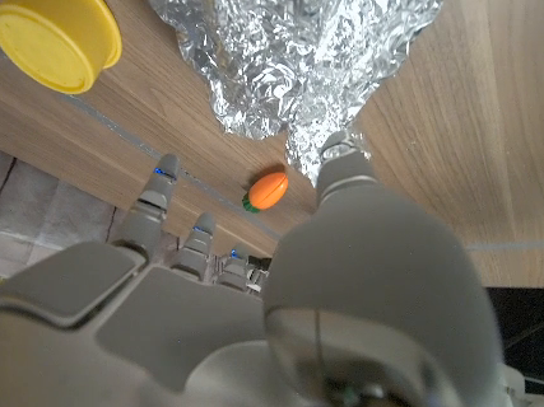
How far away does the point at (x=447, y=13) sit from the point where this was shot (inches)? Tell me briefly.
Measured from the camera, the point at (x=447, y=13) is 7.8 in away.

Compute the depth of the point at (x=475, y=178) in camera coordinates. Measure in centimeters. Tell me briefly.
The point at (x=475, y=178) lies at roughly 33.7 cm from the camera.

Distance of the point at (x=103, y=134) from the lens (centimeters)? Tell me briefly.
The point at (x=103, y=134) is at a depth of 36.3 cm.

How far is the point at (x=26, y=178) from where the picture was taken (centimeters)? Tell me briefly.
The distance between the lens and the point at (x=26, y=178) is 47.1 cm.

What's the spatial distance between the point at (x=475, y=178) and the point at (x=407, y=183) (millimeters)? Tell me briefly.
The distance of the point at (x=475, y=178) from the point at (x=407, y=183) is about 66 mm.

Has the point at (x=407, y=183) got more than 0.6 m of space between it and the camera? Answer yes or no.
no

